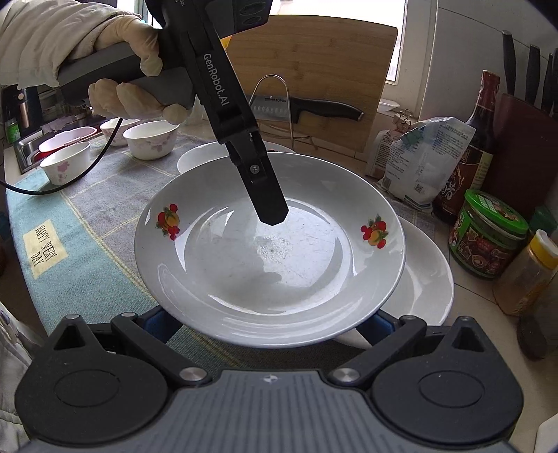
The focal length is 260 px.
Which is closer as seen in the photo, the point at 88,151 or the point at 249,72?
the point at 88,151

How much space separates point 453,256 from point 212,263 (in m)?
0.293

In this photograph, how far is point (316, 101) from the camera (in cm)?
37.1

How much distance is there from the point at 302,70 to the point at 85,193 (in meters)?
0.419

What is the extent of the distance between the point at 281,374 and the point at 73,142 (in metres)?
0.789

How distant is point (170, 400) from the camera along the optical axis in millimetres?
46

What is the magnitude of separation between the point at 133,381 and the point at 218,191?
16.0 cm

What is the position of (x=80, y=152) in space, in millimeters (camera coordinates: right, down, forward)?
(-316, -144, 329)

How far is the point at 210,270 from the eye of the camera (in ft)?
0.490

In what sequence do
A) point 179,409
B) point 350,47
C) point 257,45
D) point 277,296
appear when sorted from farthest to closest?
point 257,45, point 350,47, point 277,296, point 179,409

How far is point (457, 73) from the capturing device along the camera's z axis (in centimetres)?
28.1

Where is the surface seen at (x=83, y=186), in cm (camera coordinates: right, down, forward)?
(-31.2, -8.7, 34.5)

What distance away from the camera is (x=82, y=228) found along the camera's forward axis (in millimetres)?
263

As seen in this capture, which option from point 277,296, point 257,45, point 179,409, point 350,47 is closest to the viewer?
point 179,409

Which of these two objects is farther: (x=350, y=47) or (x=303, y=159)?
(x=350, y=47)

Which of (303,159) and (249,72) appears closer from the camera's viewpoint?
(303,159)

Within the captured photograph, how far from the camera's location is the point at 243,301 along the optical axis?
0.445 feet

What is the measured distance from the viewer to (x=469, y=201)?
23.6cm

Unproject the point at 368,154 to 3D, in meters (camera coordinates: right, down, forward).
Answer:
(0.192, -0.165, 0.462)

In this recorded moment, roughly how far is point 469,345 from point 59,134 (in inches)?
40.24

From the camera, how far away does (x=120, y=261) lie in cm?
23.1

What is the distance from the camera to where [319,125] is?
0.394 meters

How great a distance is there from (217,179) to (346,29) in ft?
1.287
